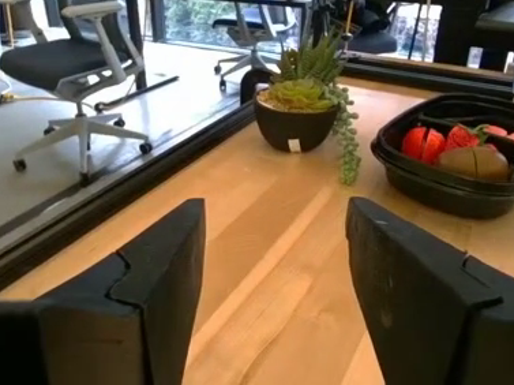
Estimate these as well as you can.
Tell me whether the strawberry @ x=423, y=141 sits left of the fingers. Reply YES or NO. NO
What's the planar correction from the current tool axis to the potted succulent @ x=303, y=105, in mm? right 60 millimetres and down 72 millimetres
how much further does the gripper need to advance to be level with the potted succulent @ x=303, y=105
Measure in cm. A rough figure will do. approximately 38 centimetres
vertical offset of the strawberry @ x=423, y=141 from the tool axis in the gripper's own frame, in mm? down 99 millimetres
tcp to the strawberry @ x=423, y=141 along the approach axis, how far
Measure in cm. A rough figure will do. approximately 34 centimetres
